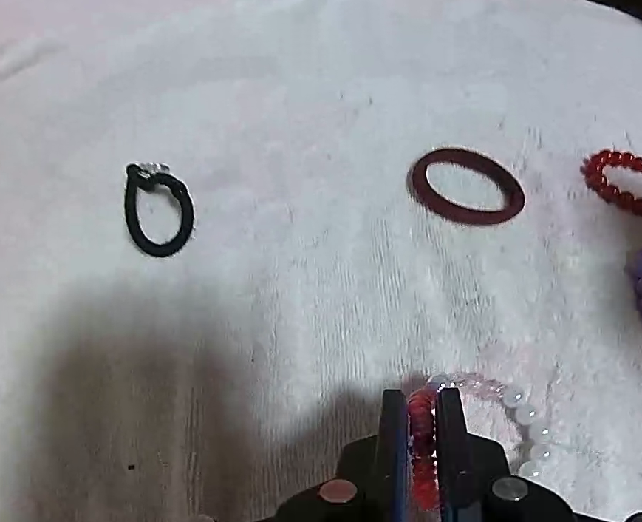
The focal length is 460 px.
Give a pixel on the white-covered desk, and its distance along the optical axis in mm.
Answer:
(265, 89), 273 mm

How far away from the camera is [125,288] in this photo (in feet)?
0.59

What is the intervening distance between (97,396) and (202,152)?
5.37 inches

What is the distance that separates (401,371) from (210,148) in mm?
157

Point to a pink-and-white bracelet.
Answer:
(517, 421)

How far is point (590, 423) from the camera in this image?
129 millimetres

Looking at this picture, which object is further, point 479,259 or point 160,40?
point 160,40

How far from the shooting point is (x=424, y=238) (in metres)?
0.19

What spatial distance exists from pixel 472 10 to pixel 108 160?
0.37 meters

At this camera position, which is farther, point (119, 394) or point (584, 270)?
point (584, 270)

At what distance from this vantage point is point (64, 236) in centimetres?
20.2

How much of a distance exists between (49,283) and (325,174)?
14.2 centimetres

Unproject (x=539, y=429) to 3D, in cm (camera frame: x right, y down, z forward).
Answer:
(7.1, 5.6, 13.1)

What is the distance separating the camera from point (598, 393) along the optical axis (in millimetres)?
136

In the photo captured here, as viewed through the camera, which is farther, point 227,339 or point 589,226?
point 589,226

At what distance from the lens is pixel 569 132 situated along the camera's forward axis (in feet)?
0.80

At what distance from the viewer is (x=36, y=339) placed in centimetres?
16.5

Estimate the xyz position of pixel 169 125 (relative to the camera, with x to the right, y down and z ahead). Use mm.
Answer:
(-93, -80, 254)

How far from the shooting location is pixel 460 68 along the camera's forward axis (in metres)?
0.29
